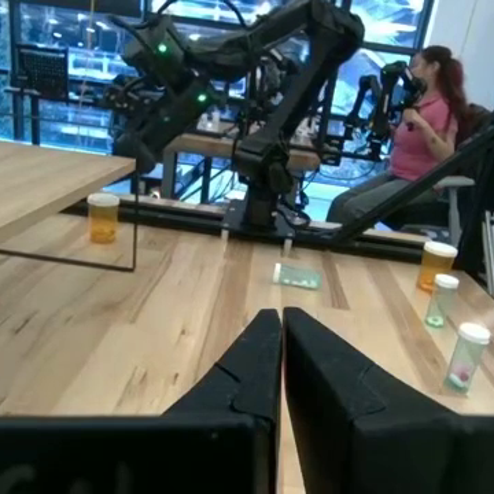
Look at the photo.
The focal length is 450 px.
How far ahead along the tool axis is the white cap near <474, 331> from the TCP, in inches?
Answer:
10.3
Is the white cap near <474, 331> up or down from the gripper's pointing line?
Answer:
down
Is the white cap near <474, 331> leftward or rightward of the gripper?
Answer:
right
